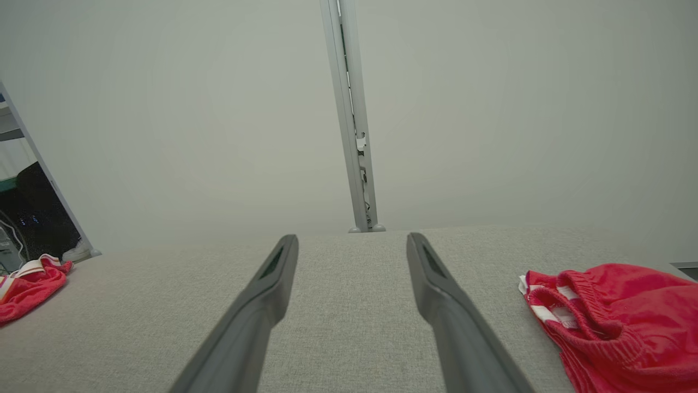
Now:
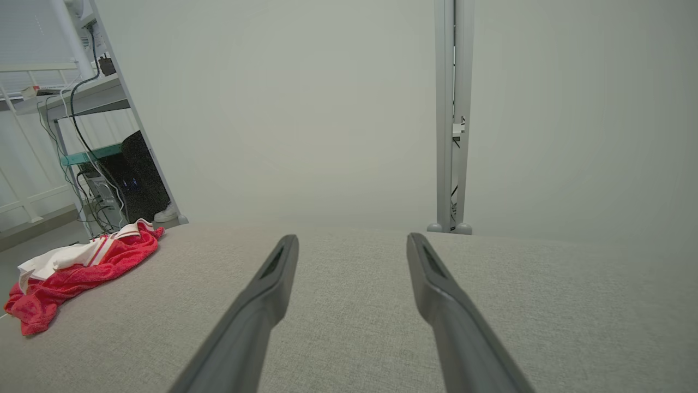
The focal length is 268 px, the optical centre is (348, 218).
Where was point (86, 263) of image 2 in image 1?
out of view
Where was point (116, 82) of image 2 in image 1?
[6, 111]
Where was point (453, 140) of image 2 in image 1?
[359, 153]
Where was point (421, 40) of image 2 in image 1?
[319, 67]
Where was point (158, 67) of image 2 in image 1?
[56, 94]
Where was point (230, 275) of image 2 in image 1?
[145, 295]
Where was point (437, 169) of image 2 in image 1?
[348, 178]
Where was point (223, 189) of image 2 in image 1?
[140, 216]
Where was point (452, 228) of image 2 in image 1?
[370, 229]
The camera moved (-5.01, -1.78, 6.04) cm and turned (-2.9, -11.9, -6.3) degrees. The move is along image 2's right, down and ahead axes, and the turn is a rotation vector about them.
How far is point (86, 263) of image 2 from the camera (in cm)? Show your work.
Same point in image 1: out of view, so can't triangulate
Depth ≈ 40.3 cm
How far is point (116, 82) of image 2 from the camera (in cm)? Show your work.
Same point in image 1: (6, 111)
Lens distortion: too large to triangulate
Depth ≈ 91.3 cm
